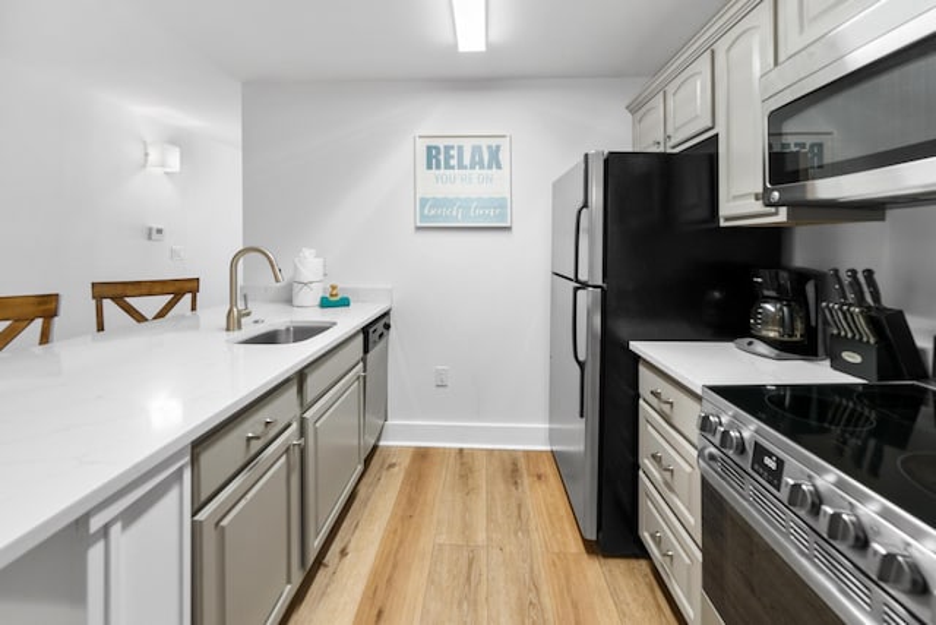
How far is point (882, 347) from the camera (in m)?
1.42
